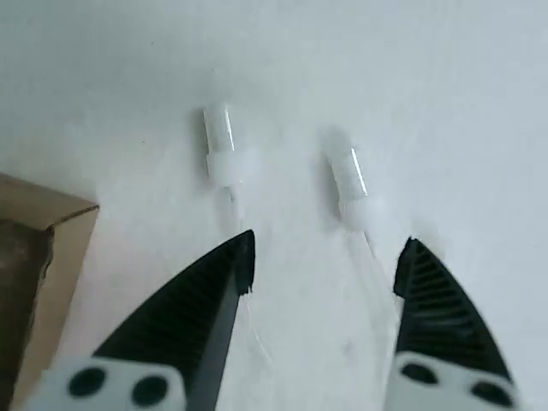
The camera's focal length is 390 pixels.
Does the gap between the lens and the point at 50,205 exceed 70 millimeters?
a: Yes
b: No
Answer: a: Yes
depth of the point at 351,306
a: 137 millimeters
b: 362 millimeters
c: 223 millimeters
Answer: c: 223 millimeters
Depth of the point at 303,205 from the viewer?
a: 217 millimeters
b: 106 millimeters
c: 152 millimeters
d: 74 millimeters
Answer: a: 217 millimeters
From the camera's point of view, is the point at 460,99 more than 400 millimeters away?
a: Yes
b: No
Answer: b: No
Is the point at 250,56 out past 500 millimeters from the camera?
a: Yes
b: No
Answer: b: No
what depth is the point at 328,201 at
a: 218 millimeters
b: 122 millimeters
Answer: a: 218 millimeters
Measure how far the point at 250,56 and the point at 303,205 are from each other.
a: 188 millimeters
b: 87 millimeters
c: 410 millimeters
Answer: b: 87 millimeters
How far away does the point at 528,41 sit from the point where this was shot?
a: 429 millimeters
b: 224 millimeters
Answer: b: 224 millimeters
